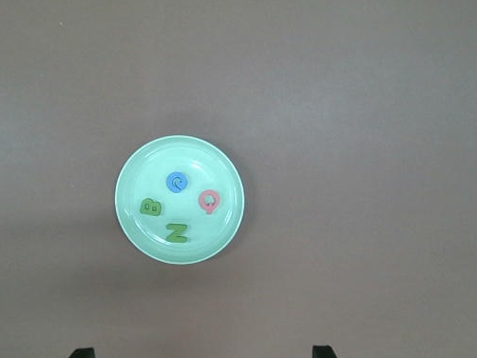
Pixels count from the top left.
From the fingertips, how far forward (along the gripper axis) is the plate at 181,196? about 43.0 centimetres
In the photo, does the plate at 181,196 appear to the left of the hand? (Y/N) Y
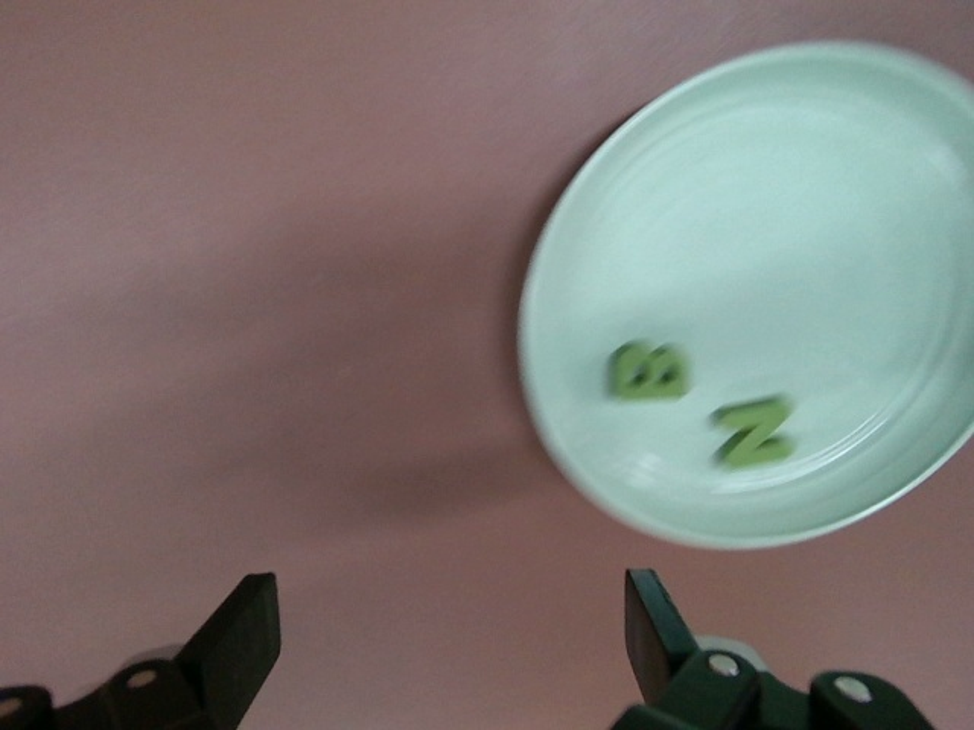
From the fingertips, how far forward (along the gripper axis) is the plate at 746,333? about 9.4 centimetres
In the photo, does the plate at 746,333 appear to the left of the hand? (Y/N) N
